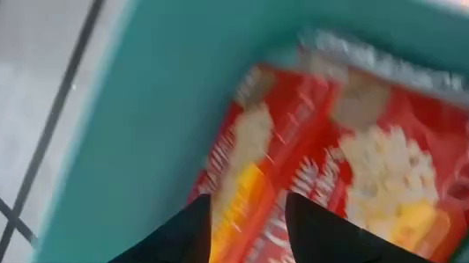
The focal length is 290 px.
With respect to the gripper, is the red popcorn bag at (x=353, y=167) located on the left or on the right?
=> Right.
Does the TCP fall short of the red popcorn bag at (x=353, y=167) after 1 centimetre along its heading? (yes/no)
=> Yes.
